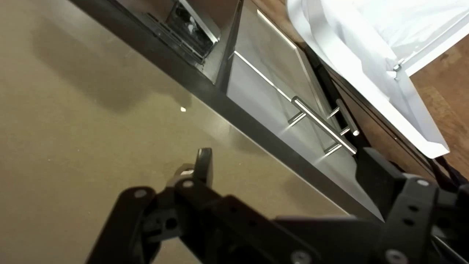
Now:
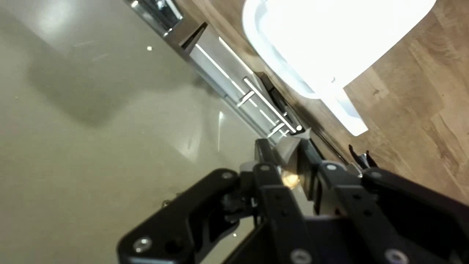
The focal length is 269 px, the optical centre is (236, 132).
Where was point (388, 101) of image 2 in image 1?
[459, 66]
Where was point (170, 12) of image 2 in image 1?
[204, 37]
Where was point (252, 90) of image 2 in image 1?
[303, 112]
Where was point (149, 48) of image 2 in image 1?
[182, 109]
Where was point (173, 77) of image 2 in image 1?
[212, 137]
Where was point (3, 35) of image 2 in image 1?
[19, 103]
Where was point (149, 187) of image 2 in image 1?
hidden
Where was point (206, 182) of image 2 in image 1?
on the gripper
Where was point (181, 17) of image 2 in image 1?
[217, 40]
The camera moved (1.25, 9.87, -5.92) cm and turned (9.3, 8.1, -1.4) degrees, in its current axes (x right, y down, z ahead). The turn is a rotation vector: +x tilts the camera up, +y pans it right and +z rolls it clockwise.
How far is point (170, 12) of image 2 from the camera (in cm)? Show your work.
Same point in image 1: (204, 37)
Lens distortion: small
Corrected for the turn = (204, 37) rotated by (-9.3, -8.1, 1.4) degrees = (168, 81)
Shift in y = 81 - 12 = 69 px
Pixels from centre = 81 - 132 = -51 px
Depth = (focal length × move down - pixels from centre × move ahead) / shift = (269 × 9.87 - (-51) × (-5.92)) / 69 = (2655.03 - 301.92) / 69 = 2353.11 / 69 = 34.1 cm
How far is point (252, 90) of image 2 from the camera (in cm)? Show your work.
Same point in image 1: (303, 112)
Lens distortion: small
Corrected for the turn = (303, 112) rotated by (-9.3, -8.1, 1.4) degrees = (264, 157)
Shift in y = 157 - 90 = 67 px
Pixels from centre = 157 - 132 = 25 px
Depth = (focal length × move down - pixels from centre × move ahead) / shift = (269 × 9.87 - 25 × (-5.92)) / 67 = (2655.03 - (-148)) / 67 = 2803.03 / 67 = 41.8 cm
